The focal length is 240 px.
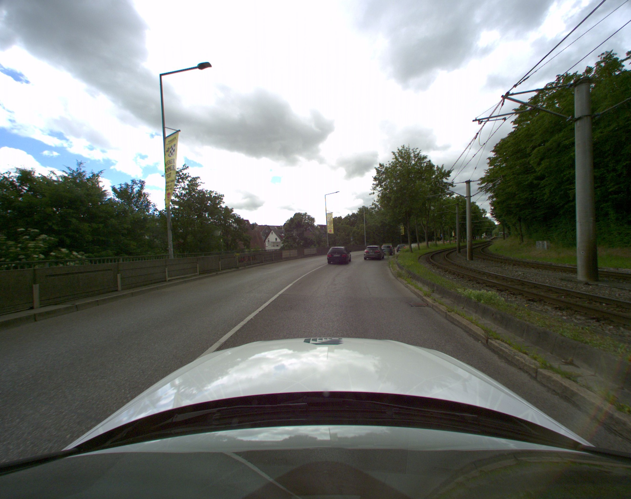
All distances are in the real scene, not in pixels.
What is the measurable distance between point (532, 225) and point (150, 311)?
4132 centimetres

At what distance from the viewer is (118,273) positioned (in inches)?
297

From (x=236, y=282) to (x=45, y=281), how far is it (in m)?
5.79

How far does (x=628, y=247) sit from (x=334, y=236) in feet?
152

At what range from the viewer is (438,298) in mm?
6470

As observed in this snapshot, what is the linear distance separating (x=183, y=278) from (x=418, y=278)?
398 inches

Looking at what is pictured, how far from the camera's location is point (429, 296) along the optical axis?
6747 mm

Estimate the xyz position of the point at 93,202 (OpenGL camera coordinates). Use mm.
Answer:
(-12325, 2421, -12834)

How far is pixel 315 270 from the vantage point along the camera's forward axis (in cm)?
1519

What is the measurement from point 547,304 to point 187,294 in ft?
31.6

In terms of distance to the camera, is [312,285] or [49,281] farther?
[312,285]

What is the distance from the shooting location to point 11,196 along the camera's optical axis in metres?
11.2

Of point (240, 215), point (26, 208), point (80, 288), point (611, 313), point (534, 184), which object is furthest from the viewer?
point (240, 215)

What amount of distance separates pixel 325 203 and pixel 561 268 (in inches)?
1334

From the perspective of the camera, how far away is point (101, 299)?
6.55 m

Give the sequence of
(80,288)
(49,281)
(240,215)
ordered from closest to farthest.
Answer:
(49,281) → (80,288) → (240,215)

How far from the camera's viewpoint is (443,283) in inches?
301

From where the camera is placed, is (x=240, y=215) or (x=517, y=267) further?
(x=240, y=215)

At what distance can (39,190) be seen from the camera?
12.1 meters

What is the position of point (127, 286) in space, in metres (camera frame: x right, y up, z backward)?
(-6.35, -1.25, -7.79)

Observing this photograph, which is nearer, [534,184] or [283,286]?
[283,286]

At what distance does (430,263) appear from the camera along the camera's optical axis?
57.9 ft

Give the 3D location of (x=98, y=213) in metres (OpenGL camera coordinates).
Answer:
(-12.28, 1.88, -13.10)
